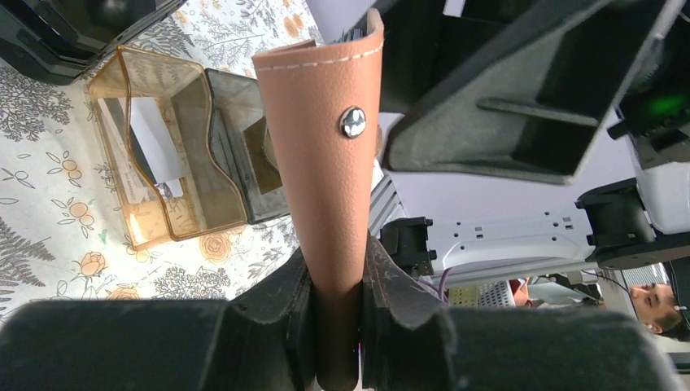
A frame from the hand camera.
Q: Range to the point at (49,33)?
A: Approx. 9.2 inches
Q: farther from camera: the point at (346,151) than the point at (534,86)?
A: Nope
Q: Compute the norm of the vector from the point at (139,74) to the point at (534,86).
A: Approx. 12.8 inches
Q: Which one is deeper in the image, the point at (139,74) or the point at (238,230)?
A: The point at (238,230)
